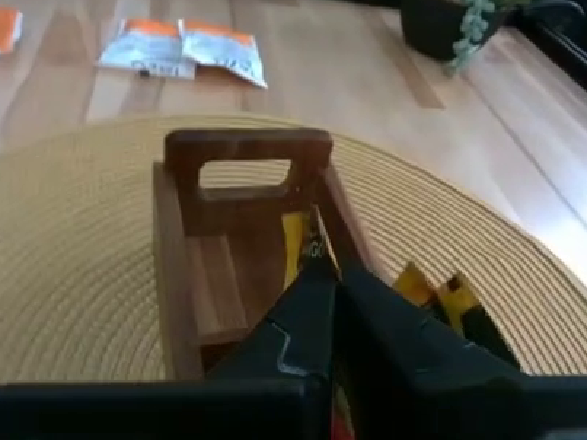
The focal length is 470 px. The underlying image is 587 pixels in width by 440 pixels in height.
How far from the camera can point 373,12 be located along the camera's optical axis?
49.0 centimetres

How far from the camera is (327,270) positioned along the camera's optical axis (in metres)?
0.10

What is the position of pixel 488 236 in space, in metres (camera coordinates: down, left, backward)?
(0.010, -0.114, -0.277)

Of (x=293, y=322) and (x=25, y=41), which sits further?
(x=25, y=41)

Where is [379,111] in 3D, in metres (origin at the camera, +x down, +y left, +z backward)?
(-0.081, -0.064, -0.352)

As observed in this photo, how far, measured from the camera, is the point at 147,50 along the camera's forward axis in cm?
34.4

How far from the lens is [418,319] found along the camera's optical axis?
0.08 meters

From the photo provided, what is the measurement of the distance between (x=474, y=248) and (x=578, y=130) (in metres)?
0.21

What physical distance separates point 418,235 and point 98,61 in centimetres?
24.1

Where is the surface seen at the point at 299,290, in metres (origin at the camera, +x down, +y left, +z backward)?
(0.013, -0.001, -0.087)

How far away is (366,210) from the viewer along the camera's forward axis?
27.1cm

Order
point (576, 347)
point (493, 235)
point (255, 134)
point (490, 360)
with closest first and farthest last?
point (490, 360), point (255, 134), point (576, 347), point (493, 235)

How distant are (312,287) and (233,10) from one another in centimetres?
39.7

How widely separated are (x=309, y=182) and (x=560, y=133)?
278 mm

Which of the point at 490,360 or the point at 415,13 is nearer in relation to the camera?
the point at 490,360

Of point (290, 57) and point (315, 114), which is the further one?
point (290, 57)

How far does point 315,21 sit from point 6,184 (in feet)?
1.04

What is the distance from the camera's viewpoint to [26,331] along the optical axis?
0.601 ft

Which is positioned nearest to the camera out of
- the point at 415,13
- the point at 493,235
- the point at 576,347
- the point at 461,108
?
the point at 576,347

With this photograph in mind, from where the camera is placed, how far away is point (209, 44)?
35.2cm

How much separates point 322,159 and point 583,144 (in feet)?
0.93

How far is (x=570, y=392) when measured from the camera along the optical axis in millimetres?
36

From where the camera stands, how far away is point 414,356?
65 mm
